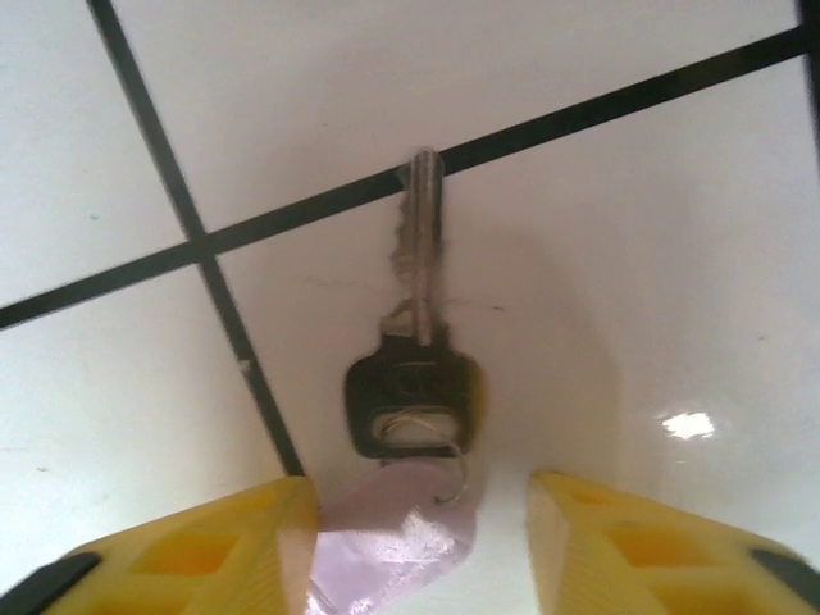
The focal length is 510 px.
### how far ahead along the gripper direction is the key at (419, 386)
0.7 centimetres

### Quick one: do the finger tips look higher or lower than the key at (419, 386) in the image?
Lower

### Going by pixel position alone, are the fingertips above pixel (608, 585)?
Yes

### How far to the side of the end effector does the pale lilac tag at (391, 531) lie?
Left: 0.6 centimetres

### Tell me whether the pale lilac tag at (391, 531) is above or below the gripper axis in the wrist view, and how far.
Down: 0.8 centimetres

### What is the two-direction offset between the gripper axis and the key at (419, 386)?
Left: 0.0 centimetres / up: 2.0 centimetres

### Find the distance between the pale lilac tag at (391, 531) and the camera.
9.7 centimetres

